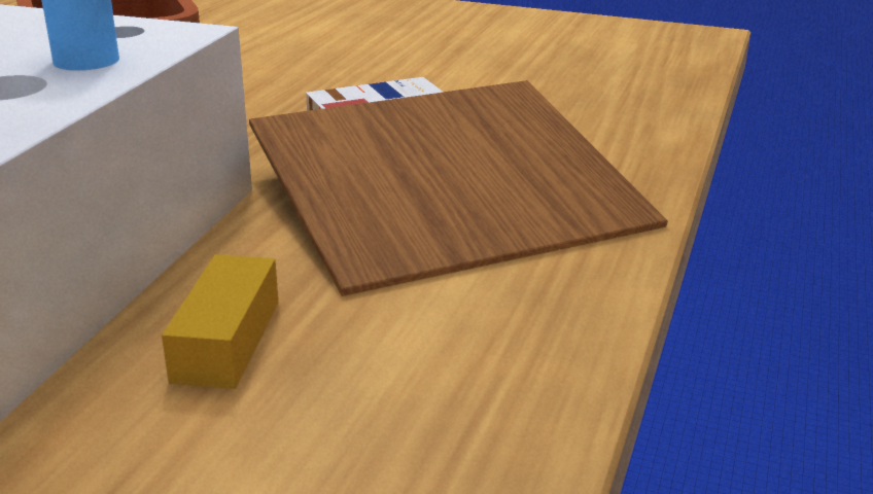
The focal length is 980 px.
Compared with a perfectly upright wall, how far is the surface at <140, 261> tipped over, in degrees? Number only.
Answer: 0
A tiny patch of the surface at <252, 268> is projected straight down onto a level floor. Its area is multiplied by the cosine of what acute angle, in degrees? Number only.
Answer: 0
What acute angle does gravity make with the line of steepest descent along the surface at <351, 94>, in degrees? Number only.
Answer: 90
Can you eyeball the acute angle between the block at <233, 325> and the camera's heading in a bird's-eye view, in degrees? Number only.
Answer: 6
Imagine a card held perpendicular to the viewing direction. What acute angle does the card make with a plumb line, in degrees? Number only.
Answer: 28
